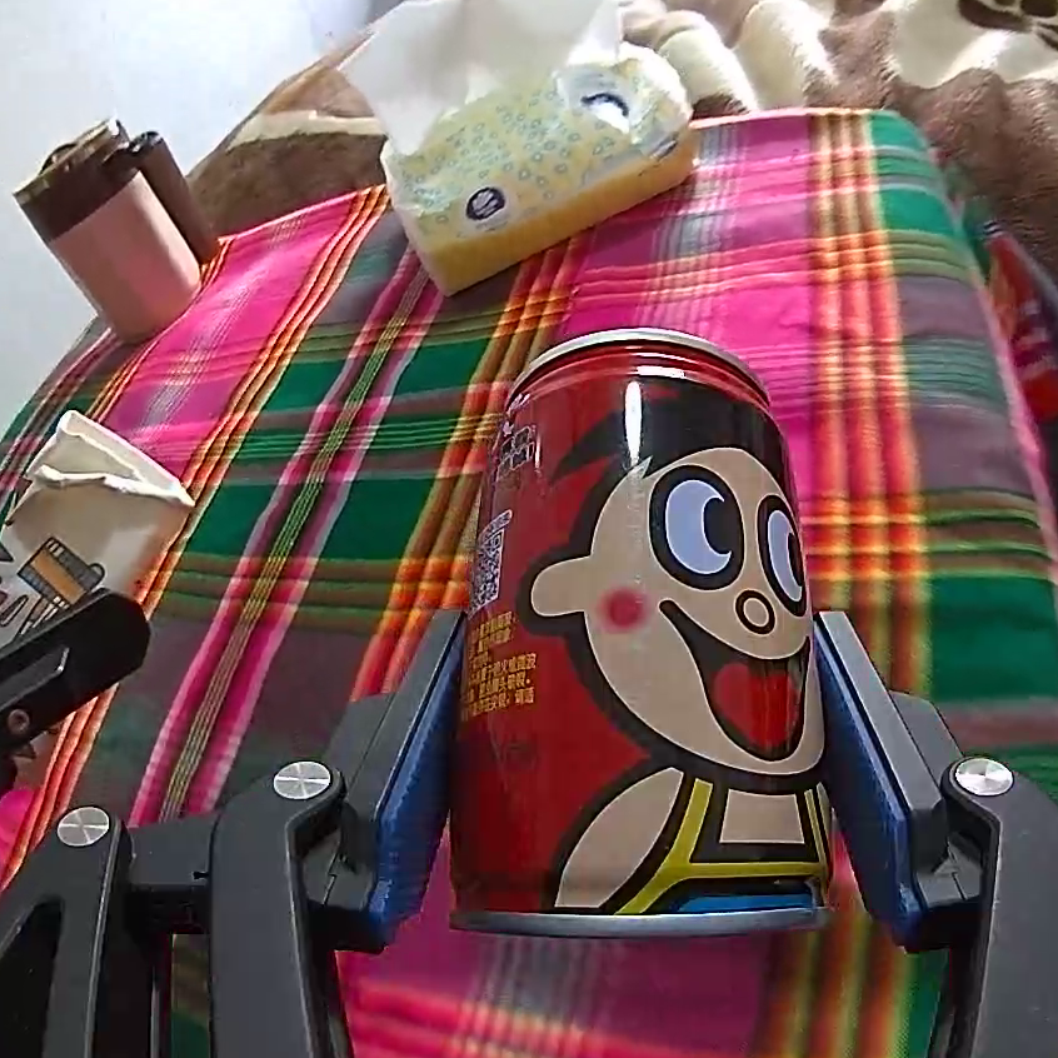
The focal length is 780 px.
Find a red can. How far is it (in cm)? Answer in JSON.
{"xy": [638, 732], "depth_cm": 7.9}
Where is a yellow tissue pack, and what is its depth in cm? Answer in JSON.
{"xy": [527, 128], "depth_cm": 31.3}
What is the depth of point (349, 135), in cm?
61.8
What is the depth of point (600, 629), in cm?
8.7
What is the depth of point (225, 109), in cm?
141.9
